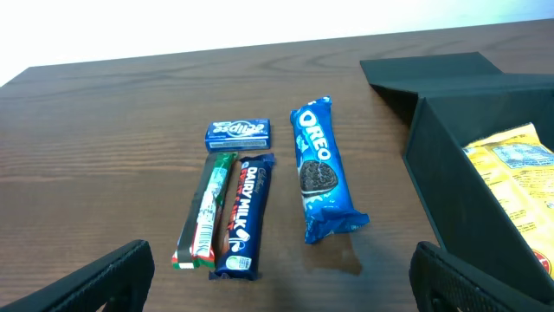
Suppose the yellow packet at (512, 160) is rotated so it points at the dark blue wrapper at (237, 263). Does it then point right or left in the camera's view?
Options: left | right
Answer:
left
If I exchange the positions of the yellow packet at (512, 160) and the dark blue wrapper, which way does the yellow packet at (512, 160) travel in this photo, left or right?
Options: right | left
Answer:
left
In standard image coordinates, where y grows downward, which of the dark blue wrapper or the yellow packet at (512, 160) has the larger y value?
Options: the dark blue wrapper | the yellow packet
Answer:
the dark blue wrapper
Suppose you tipped the photo onto its side so its top edge faced right. Which of the dark blue wrapper or the Oreo packet at (331, 216) would sit nearer the left edge?
Options: the Oreo packet | the dark blue wrapper
Answer:
the dark blue wrapper
